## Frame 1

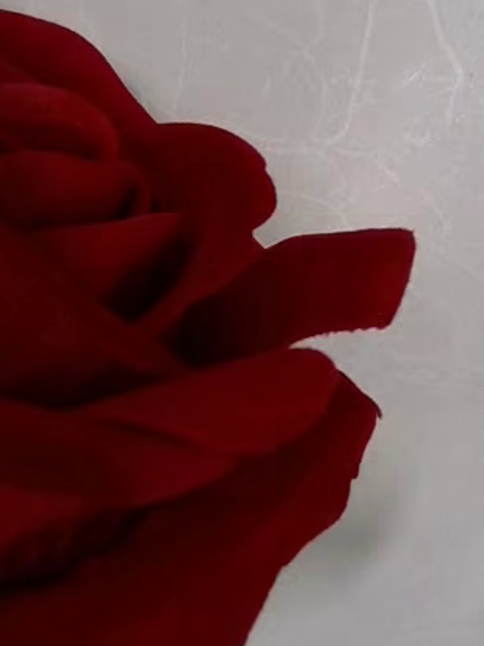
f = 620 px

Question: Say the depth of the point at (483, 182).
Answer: 0.10 metres.

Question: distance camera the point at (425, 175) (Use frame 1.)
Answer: 0.10 metres.

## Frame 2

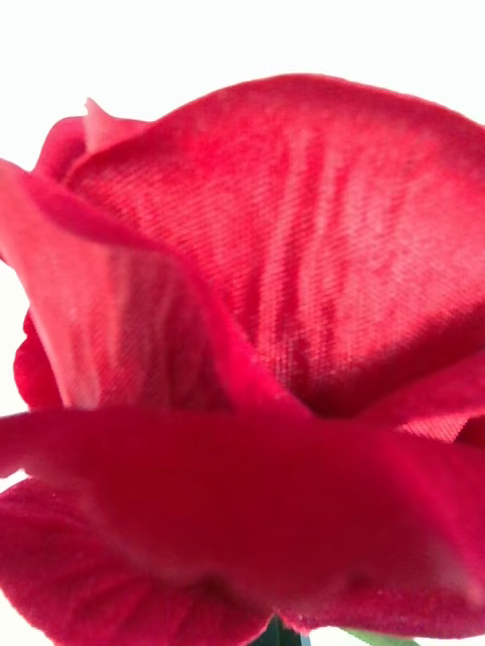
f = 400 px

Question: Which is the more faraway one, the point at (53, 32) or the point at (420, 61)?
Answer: The point at (420, 61).

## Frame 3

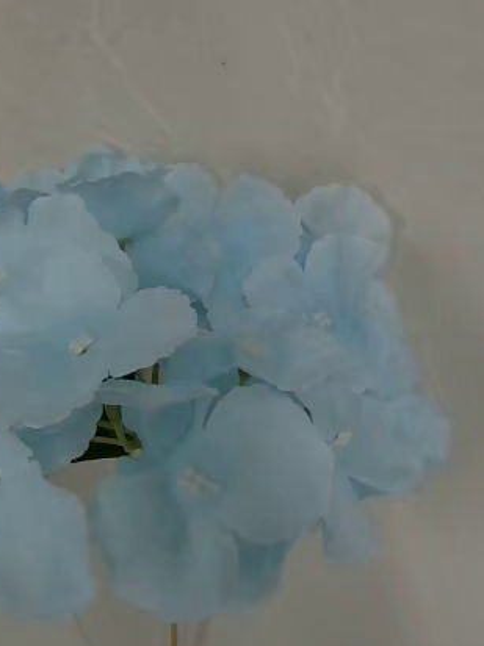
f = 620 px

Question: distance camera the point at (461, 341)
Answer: 0.20 metres.

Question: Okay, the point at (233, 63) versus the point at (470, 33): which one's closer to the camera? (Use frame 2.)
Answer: The point at (233, 63).

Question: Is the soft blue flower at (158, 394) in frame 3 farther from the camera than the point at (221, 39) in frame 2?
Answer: No.

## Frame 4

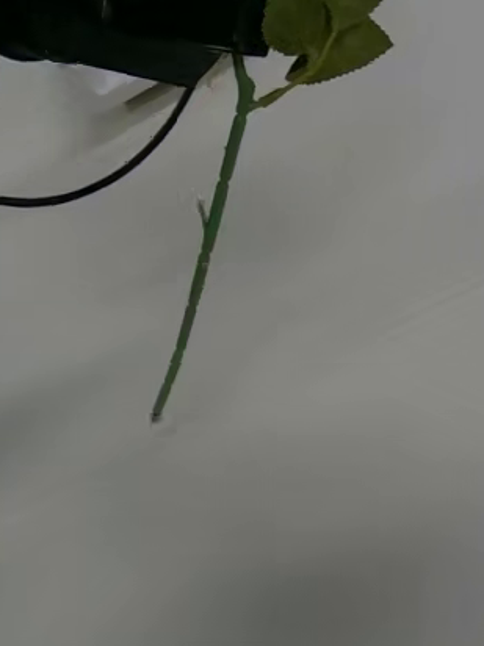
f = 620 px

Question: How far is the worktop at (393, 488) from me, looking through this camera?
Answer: 0.36 metres.

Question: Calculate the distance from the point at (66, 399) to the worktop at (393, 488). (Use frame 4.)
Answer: 0.29 metres.

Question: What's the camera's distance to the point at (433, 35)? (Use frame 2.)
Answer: 0.25 metres.

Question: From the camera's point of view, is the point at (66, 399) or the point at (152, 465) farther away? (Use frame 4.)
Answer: The point at (66, 399).

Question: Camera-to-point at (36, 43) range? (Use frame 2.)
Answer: 0.19 metres.

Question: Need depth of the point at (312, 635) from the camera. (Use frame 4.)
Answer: 0.33 metres.

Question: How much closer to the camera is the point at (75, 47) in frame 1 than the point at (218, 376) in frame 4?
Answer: 0.38 metres.

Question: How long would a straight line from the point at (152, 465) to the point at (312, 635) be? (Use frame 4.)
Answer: 0.17 metres.

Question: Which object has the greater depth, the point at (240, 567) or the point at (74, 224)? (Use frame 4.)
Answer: The point at (74, 224).

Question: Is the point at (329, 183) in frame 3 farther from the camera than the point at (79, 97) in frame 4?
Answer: No.

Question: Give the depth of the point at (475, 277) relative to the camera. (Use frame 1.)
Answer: 0.11 metres.

